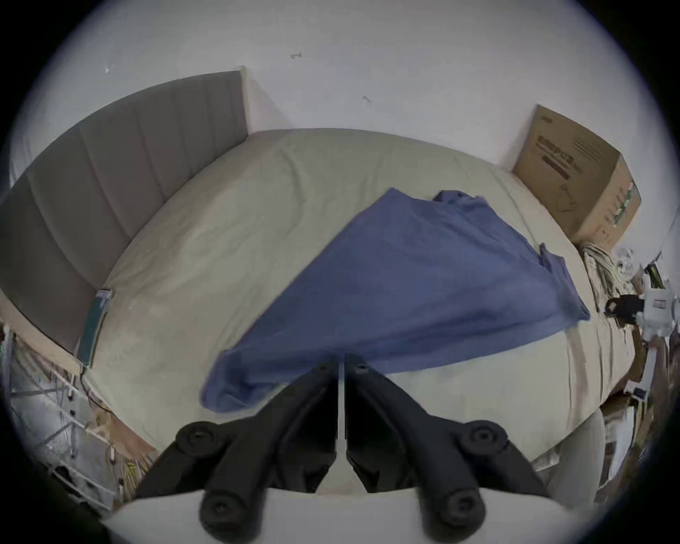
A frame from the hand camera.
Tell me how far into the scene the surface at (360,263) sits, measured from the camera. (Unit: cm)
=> Looks like 28.4 centimeters.
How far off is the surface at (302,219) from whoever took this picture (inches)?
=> The camera is 13.9 inches from the surface at (302,219).
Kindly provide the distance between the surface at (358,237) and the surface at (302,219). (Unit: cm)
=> Somewhere around 11.3 centimeters.
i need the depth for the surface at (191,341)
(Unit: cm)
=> About 20.7 centimeters.
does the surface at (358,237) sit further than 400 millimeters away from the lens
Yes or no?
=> no
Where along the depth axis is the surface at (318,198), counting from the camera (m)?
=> Maybe 0.397 meters.
